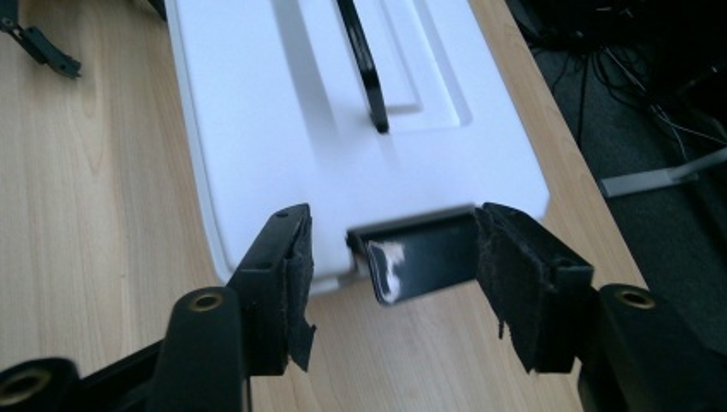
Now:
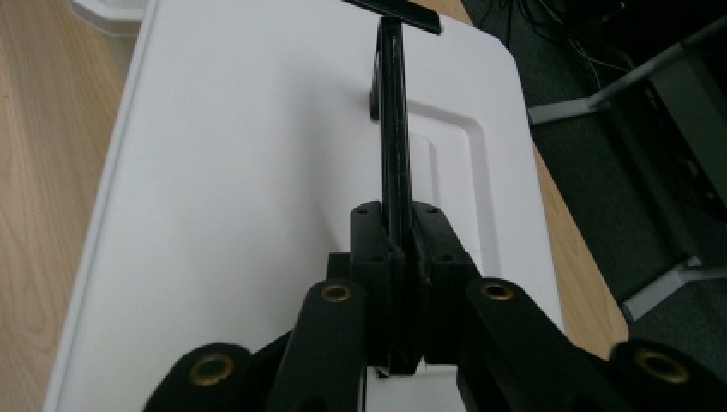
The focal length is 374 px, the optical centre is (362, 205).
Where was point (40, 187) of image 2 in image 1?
hidden
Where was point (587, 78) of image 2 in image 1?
[669, 144]
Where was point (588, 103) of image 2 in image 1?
[673, 175]
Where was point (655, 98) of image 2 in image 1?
out of view
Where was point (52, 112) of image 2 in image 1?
[157, 282]
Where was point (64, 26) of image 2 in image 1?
[175, 184]
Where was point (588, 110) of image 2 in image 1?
[672, 182]
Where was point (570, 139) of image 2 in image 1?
[649, 214]
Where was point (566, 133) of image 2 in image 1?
[645, 206]
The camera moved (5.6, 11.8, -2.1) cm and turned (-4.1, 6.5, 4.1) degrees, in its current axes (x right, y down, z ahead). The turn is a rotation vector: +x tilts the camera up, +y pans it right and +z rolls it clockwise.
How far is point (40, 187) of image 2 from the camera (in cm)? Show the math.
In image 1: hidden, so can't triangulate
Depth by eye ≈ 25.8 cm
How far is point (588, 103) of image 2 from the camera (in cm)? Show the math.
In image 1: (673, 175)
Lens distortion: small
Without the rotation = (673, 175) rotated by (4.1, -6.5, -4.1) degrees = (606, 132)
Shift in y = 132 - 103 = 29 px
Pixels from centre = 132 - 205 = -73 px
Depth = (focal length · move down - pixels from centre · move ahead) / shift = (374 · 11.8 - (-73) · (-2.1)) / 29 = (4413.2 - 153.3) / 29 = 4259.9 / 29 = 146.9 cm
